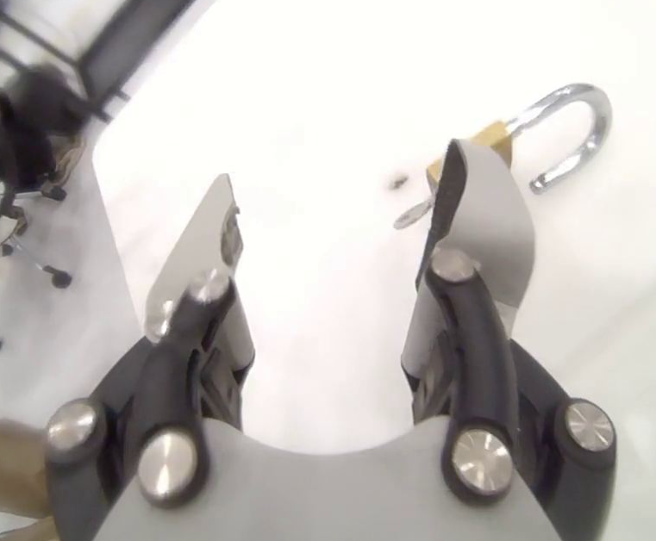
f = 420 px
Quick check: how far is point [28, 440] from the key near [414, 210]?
The distance separating point [28, 440] and the key near [414, 210] is roughly 807 mm.
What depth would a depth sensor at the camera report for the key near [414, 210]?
The camera is separated from the key near [414, 210] by 195 mm.
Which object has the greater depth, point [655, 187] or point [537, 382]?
Between point [655, 187] and point [537, 382], the one lying at greater depth is point [655, 187].
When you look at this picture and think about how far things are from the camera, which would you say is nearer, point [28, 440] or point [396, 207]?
Comparing how far point [28, 440] and point [396, 207] are from the camera, the nearer is point [396, 207].
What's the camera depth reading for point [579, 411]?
Along the camera's viewing axis, point [579, 411] is 75 mm out.
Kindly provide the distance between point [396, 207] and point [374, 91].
Between point [396, 207] and point [374, 91], the distance is 81 mm.
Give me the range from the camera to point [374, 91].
The camera's distance to point [374, 91] comes out to 233 mm.
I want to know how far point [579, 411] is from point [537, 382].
A straight line from point [579, 411] to point [537, 382] would be 8 mm long.
